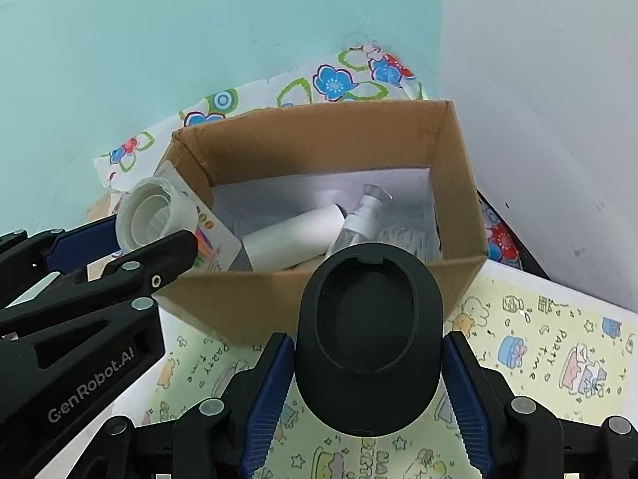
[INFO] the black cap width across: 4.9 centimeters
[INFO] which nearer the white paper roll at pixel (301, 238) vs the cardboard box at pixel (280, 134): the cardboard box
